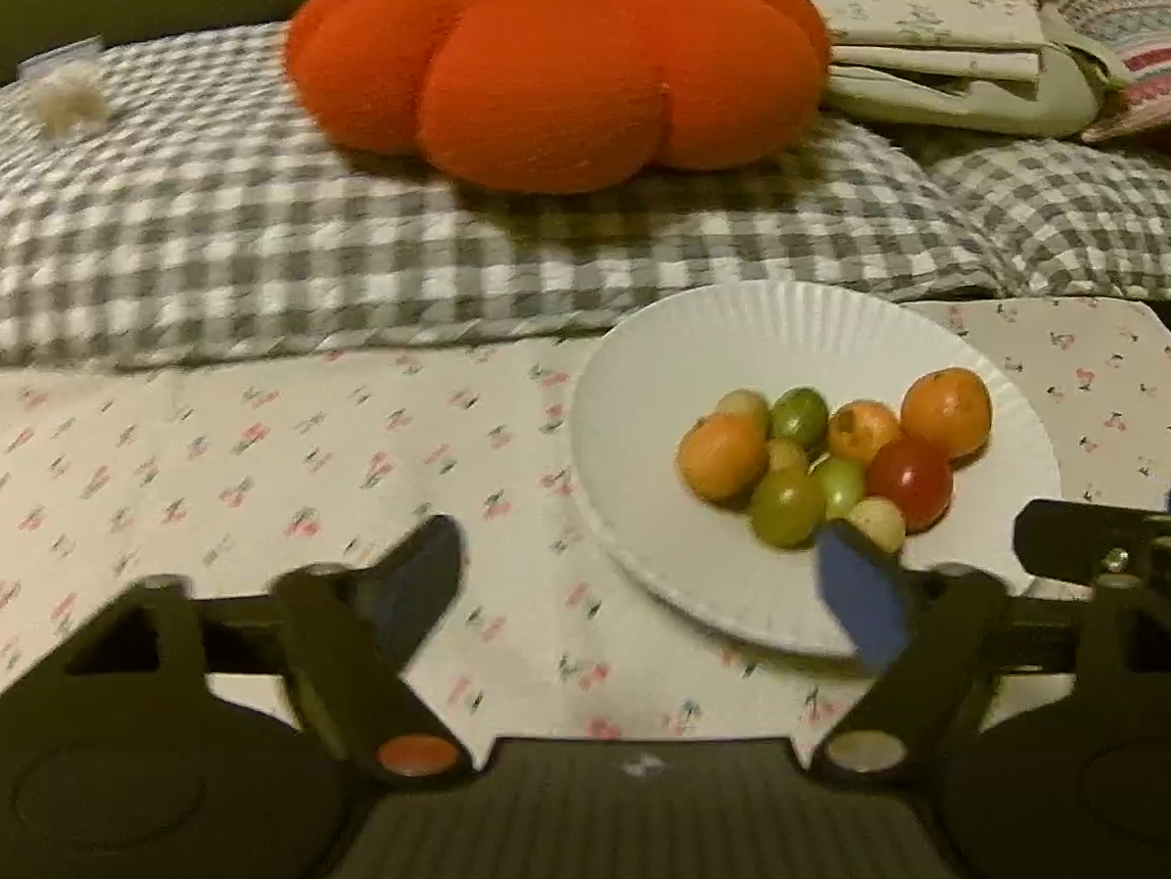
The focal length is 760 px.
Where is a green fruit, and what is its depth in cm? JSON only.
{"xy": [788, 506], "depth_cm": 28.1}
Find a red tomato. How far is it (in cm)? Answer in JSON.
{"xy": [907, 480], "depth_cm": 28.3}
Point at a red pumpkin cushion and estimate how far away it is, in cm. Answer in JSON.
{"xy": [550, 64], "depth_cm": 35.2}
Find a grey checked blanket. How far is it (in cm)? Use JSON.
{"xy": [243, 218], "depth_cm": 37.1}
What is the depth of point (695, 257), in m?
0.409
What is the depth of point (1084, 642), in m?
0.072
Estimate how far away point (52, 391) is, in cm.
32.9
